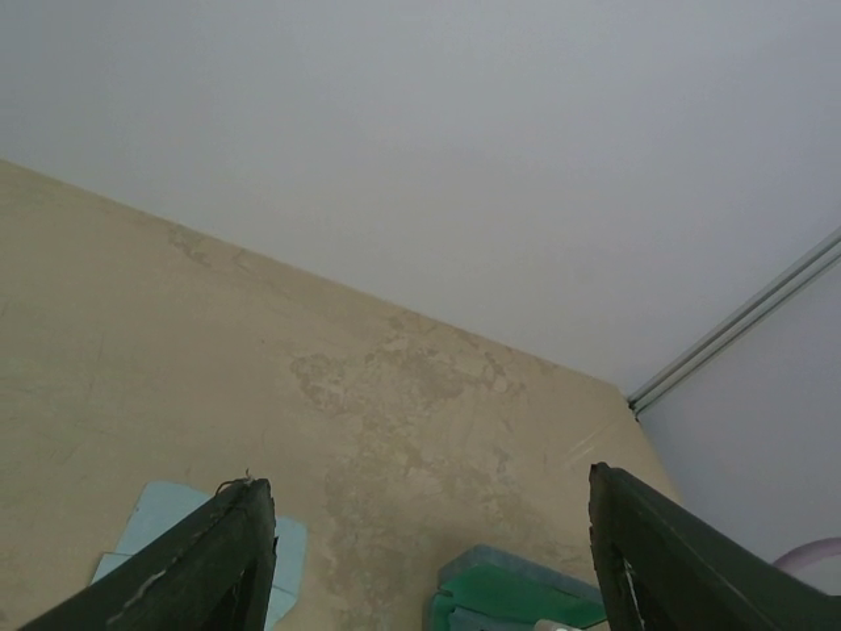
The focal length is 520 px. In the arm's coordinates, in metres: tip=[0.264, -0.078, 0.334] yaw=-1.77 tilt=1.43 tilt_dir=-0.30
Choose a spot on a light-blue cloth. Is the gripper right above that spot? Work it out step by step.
Light-blue cloth: pixel (164, 502)
Going straight down, the gripper lands: below the image
Gap right in the image ≈ -0.027 m
Gap up in the image ≈ 0.173 m
Image right, in the arm's axes = (cos(yaw), sin(yaw)) = (cos(-1.77), sin(-1.77)) = (-0.198, -0.980)
Image up, in the arm's axes = (-sin(yaw), cos(yaw)) = (0.980, -0.198)
Move = gap right * image right + gap up * image up = -0.027 * (-0.198, -0.980) + 0.173 * (0.980, -0.198) = (0.175, -0.008) m
Target = tip + move = (0.264, -0.078) + (0.175, -0.008) = (0.439, -0.086) m
Length of the move = sqrt(0.175^2 + (-0.008)^2) = 0.175 m
Lined up (within 0.02 m)? 0.175 >= 0.02, so no
